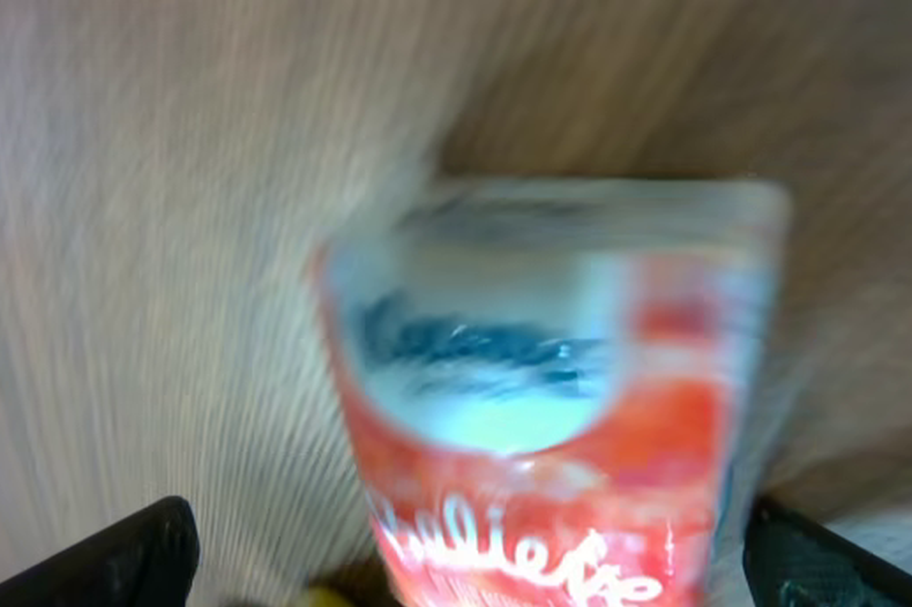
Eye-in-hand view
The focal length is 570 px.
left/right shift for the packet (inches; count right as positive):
+0.3
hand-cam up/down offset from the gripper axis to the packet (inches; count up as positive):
+1.7
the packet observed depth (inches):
2.7
